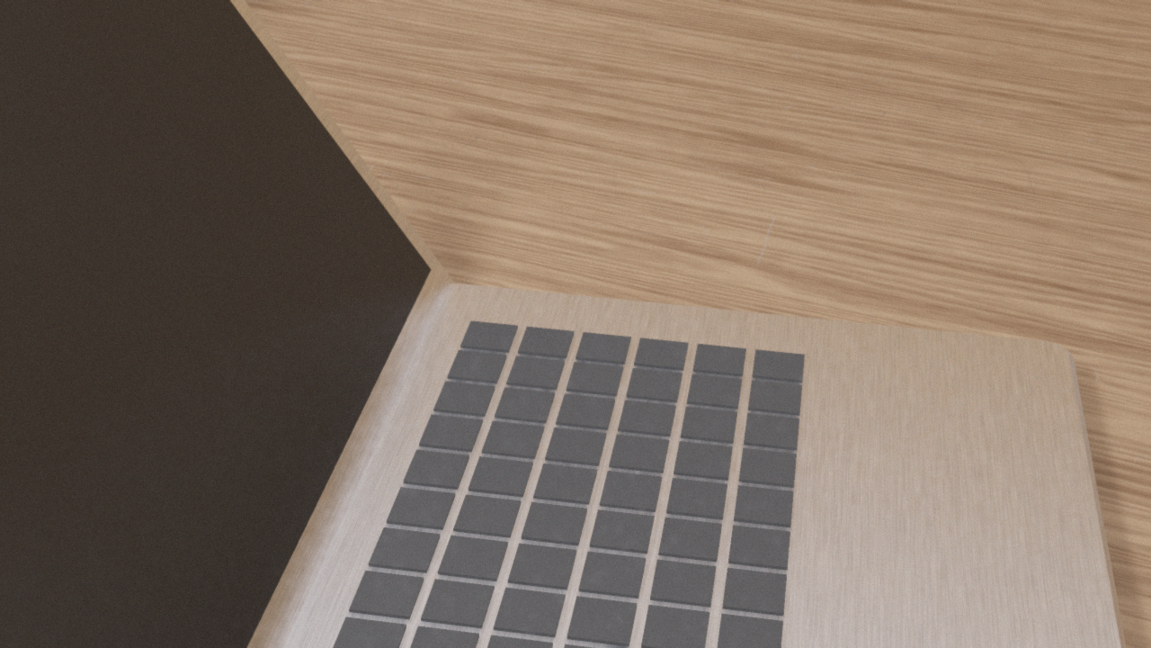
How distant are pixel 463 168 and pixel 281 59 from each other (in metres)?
0.152

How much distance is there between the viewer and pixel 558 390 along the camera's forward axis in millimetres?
526

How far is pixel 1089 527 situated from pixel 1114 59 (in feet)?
1.325

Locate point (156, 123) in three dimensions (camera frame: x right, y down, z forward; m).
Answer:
(-0.118, -0.056, 0.471)

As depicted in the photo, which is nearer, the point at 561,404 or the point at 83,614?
the point at 83,614

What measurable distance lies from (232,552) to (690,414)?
0.156 m

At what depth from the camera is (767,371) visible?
1.760ft

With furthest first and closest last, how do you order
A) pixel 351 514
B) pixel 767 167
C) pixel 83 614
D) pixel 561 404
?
pixel 767 167 → pixel 561 404 → pixel 351 514 → pixel 83 614

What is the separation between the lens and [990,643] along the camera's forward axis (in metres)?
0.428

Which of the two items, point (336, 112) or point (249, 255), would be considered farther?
point (336, 112)

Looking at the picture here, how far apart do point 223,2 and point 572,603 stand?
22.7 cm

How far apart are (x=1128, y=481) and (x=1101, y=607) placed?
80mm

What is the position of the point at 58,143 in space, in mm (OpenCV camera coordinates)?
(-132, -46, 430)

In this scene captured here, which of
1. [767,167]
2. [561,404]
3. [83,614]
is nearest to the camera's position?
[83,614]

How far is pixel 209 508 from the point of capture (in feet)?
1.375

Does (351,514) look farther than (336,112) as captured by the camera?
No

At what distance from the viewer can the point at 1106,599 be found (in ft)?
1.457

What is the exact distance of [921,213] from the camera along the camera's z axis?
26.14 inches

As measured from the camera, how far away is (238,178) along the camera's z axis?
495 millimetres

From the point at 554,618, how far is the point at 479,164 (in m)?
0.301

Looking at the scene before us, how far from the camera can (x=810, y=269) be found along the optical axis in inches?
24.50

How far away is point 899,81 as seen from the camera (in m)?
0.781

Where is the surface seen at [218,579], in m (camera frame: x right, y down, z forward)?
(-0.087, 0.062, 0.410)
